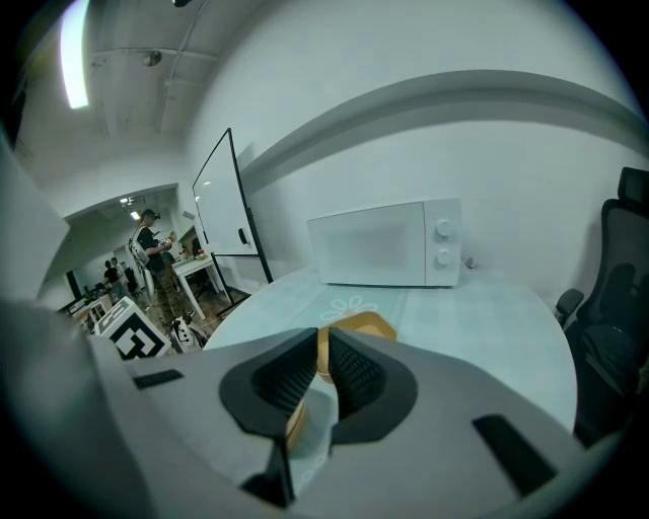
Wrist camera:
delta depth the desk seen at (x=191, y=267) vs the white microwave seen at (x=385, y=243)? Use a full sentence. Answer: The difference in camera distance, the desk seen at (x=191, y=267) minus the white microwave seen at (x=385, y=243), is 1361 mm.
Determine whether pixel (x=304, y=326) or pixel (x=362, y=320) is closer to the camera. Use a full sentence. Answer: In the comparison between pixel (x=304, y=326) and pixel (x=362, y=320), the closer to the camera is pixel (x=362, y=320).
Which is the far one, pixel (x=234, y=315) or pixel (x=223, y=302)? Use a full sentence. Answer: When pixel (x=234, y=315) and pixel (x=223, y=302) are compared by camera distance, the farther is pixel (x=223, y=302).
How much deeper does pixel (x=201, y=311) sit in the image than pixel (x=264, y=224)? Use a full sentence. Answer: Pixel (x=201, y=311) is more remote from the camera than pixel (x=264, y=224) by 515 mm.
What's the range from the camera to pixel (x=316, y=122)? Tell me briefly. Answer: Pixel (x=316, y=122) appears at a camera distance of 623 mm.
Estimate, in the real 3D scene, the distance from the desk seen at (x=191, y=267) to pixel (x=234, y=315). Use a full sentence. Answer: Taking depth into account, the desk seen at (x=191, y=267) and pixel (x=234, y=315) are 2020 mm apart.
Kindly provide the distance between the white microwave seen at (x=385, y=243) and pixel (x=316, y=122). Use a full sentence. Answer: From the white microwave seen at (x=385, y=243) to pixel (x=316, y=122) it is 704 mm.
